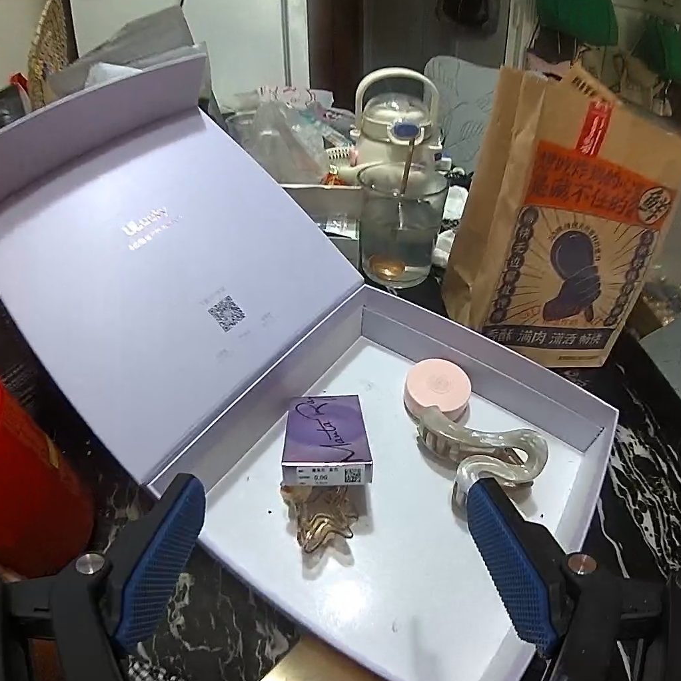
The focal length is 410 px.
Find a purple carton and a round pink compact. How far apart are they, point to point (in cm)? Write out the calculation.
Purple carton: pixel (328, 450), depth ≈ 23.2 cm
Round pink compact: pixel (439, 384), depth ≈ 29.8 cm
Offset in the image plane ≈ 8.9 cm
Depth offset = 29.8 − 23.2 = 6.6 cm
Distance = √(offset in the image plane² + depth offset²) = √(8.9² + 6.6²) = 11.1 cm
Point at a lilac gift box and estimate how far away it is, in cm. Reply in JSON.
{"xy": [176, 293], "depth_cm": 24.6}
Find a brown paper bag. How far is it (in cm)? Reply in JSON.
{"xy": [576, 185], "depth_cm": 21.2}
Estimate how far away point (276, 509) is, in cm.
25.8
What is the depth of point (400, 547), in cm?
24.0
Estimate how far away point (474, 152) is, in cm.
66.1
